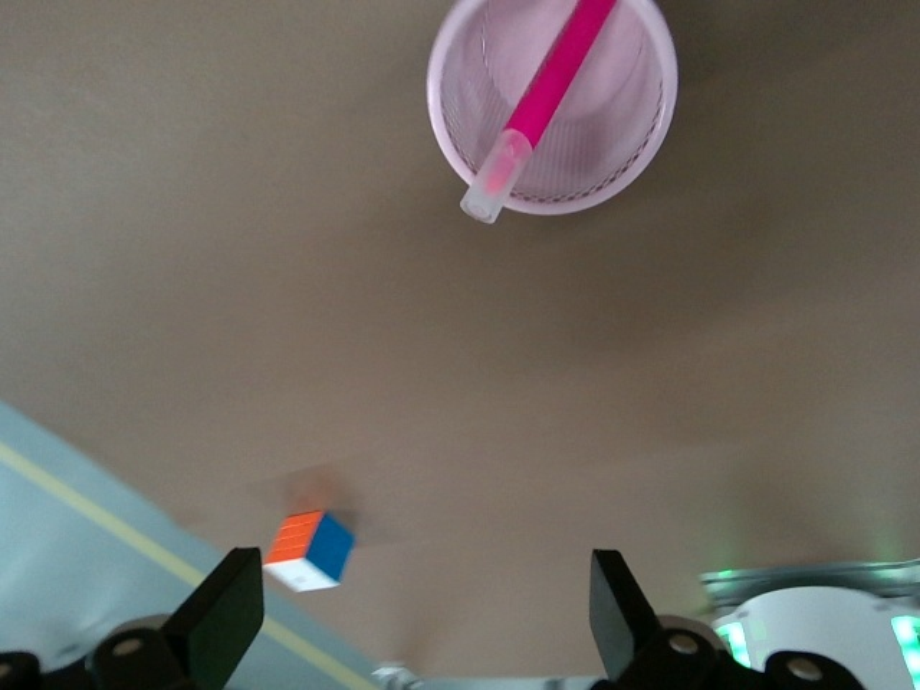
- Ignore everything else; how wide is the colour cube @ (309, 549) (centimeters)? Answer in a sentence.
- My estimate is 8.8 cm.
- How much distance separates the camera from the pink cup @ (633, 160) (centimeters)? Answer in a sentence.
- That's 21.9 cm.
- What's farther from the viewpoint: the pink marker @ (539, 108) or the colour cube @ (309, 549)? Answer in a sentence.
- The more distant is the colour cube.
